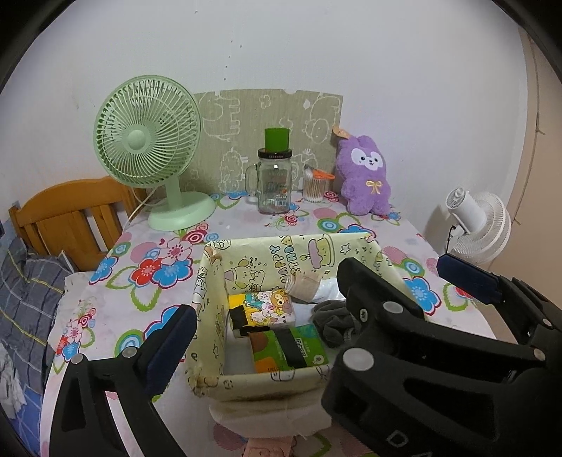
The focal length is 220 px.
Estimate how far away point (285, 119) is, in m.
0.482
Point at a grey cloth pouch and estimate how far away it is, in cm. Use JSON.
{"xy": [334, 322], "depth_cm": 21.5}
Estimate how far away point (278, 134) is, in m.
0.390
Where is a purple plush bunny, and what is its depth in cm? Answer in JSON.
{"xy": [365, 176], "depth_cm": 46.6}
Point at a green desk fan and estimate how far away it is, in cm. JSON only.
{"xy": [148, 155], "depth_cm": 28.8}
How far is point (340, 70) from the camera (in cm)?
40.6
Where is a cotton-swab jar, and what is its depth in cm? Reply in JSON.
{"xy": [314, 186], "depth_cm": 51.6}
